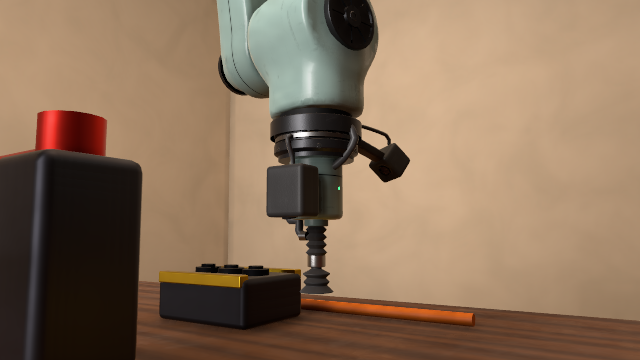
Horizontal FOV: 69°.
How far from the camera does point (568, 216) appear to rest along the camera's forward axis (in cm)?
231.1

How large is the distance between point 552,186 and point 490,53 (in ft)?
2.646

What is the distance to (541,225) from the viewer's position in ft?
7.787

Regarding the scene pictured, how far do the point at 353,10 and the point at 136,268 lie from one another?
273 millimetres

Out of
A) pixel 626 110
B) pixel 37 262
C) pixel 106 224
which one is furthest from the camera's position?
pixel 626 110

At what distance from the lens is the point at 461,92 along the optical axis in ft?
8.741

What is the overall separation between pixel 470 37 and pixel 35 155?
267.7cm

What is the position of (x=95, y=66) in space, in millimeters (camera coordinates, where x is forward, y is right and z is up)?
(2736, -1318, 667)

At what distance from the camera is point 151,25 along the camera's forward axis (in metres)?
3.091

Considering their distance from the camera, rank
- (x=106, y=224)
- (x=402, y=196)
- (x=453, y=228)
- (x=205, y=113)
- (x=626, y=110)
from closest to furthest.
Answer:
(x=106, y=224) < (x=626, y=110) < (x=453, y=228) < (x=402, y=196) < (x=205, y=113)

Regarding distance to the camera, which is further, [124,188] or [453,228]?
[453,228]

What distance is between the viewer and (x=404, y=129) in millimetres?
2837

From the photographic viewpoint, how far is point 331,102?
0.324 meters

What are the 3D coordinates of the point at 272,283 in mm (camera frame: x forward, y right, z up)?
(597, -61, -133)

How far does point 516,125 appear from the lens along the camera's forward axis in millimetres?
2484

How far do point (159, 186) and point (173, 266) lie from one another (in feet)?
1.778

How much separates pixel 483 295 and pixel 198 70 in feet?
8.023

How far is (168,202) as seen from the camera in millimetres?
3109

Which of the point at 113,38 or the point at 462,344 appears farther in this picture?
the point at 113,38

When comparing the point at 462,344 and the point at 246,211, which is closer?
the point at 462,344

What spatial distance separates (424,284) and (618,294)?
3.090 ft

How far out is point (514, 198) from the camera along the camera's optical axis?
2.456m

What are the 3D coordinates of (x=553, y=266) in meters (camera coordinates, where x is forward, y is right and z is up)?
(2.327, 1.166, -0.432)
